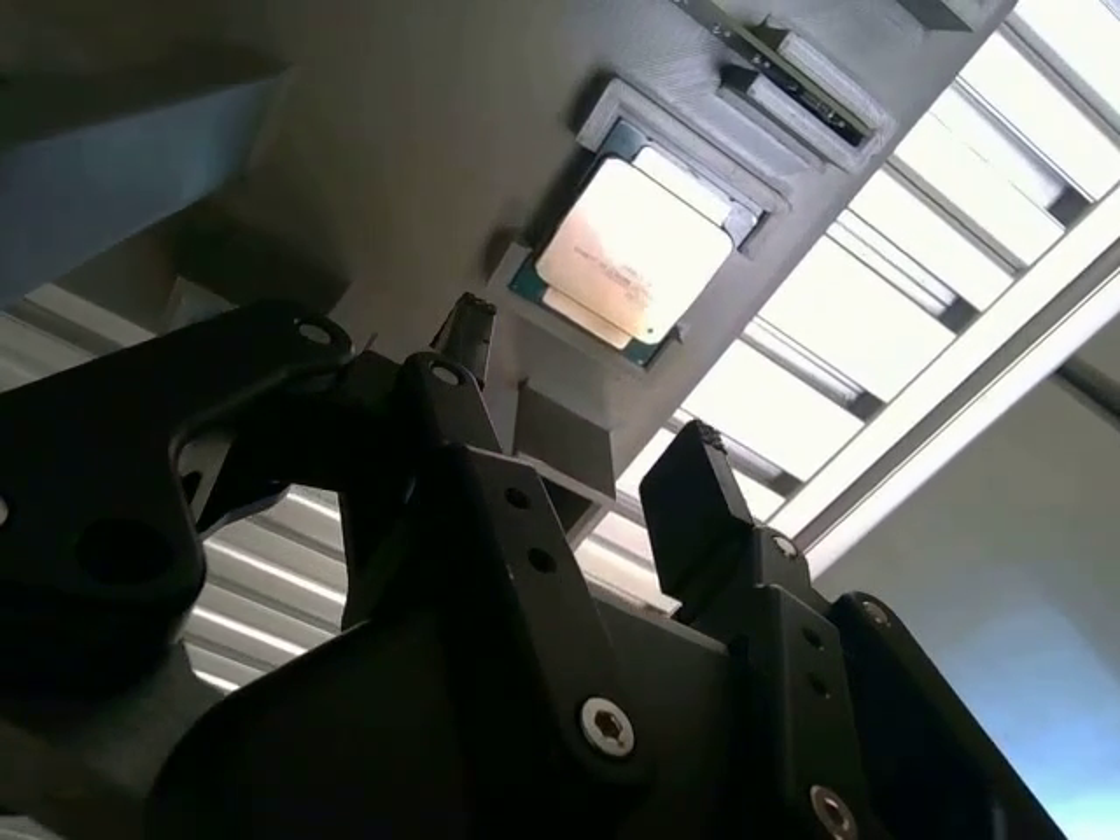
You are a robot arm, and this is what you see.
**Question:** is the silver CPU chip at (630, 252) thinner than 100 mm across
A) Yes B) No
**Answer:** A)

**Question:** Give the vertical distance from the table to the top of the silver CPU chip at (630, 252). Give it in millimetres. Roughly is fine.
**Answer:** 19 mm

